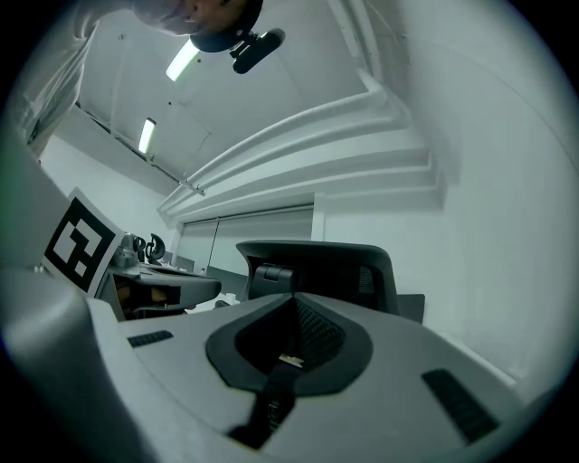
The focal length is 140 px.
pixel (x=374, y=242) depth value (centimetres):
88.4
